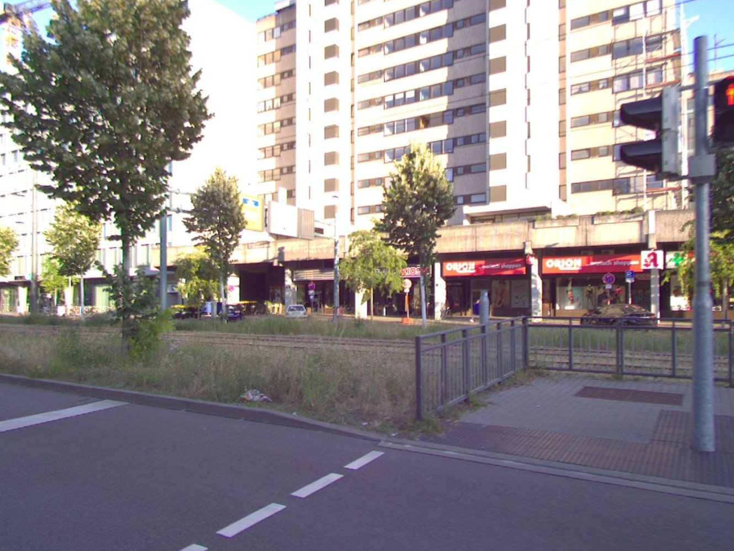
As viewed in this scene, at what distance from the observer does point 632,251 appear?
39828mm

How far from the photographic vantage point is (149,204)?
9807 mm

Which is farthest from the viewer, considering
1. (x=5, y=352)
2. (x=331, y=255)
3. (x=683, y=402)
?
(x=331, y=255)

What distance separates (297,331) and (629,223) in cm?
2301

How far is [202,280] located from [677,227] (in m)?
33.6

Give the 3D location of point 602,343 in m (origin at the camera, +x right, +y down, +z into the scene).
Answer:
(6.48, 1.81, 15.32)

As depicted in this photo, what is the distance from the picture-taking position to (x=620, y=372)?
10.5 m

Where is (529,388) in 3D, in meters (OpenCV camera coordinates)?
(2.37, 1.60, 8.08)

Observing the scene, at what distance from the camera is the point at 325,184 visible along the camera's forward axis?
58.4 m

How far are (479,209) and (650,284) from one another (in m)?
13.5

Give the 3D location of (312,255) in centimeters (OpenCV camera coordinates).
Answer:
(-454, -159, 4575)

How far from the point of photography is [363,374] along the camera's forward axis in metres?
7.93

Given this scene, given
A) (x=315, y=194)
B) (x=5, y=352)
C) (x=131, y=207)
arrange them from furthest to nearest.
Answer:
(x=315, y=194) → (x=5, y=352) → (x=131, y=207)

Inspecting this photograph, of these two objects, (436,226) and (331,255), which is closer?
(436,226)

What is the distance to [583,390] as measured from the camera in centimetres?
785

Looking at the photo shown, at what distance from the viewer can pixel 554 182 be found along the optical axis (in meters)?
47.2

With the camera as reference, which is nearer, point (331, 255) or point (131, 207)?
point (131, 207)

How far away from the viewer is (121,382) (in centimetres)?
845

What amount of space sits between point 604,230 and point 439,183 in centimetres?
1833

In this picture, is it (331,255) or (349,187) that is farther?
(349,187)

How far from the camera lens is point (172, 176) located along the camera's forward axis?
11.2 metres

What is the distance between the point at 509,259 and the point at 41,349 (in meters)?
31.5

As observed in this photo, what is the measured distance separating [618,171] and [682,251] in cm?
1447
